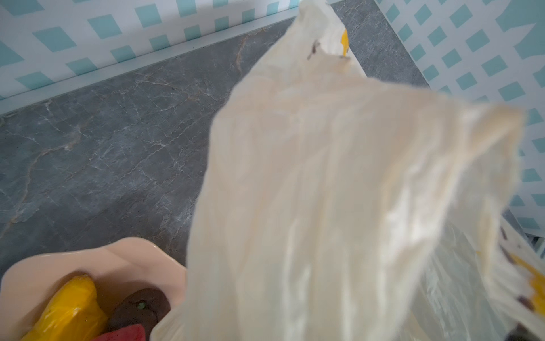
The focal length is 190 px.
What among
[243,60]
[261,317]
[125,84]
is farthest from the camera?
[243,60]

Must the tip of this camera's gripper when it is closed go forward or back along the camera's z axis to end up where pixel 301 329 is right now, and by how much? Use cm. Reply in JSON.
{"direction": "back", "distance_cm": 3.6}

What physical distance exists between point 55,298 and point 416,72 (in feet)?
2.351

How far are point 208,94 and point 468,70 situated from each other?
0.574 m

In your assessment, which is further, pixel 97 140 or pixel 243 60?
pixel 243 60

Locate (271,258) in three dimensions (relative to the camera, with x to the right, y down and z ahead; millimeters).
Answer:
(-3, 49, 107)

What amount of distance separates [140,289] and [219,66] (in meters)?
0.334

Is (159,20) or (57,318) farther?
(159,20)

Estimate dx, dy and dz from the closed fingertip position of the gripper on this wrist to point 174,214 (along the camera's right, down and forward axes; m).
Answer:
(-0.148, 0.017, 0.184)

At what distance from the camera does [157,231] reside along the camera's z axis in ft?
0.882

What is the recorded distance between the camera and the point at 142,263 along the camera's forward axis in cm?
22.6

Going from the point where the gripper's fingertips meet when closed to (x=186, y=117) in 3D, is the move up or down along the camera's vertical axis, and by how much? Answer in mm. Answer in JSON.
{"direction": "up", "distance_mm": 123}

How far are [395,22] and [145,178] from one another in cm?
68.0

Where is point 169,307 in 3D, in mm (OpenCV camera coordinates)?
(-130, 162, 231)

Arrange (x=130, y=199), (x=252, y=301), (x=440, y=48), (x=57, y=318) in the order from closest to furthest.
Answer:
(x=252, y=301) → (x=57, y=318) → (x=130, y=199) → (x=440, y=48)

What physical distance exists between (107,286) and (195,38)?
393 millimetres

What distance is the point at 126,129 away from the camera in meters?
0.286

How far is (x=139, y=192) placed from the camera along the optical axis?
27.3cm

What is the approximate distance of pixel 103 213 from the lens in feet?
0.846

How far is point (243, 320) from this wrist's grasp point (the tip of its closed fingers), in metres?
0.028

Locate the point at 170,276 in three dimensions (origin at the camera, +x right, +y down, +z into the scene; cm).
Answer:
(-12.8, 12.6, 23.1)

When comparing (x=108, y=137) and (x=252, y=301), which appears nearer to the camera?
(x=252, y=301)

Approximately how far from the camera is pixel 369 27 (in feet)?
1.512

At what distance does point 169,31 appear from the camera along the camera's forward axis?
1.083ft

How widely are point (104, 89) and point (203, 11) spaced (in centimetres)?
20.1

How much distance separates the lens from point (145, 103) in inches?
11.80

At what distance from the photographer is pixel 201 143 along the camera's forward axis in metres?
0.308
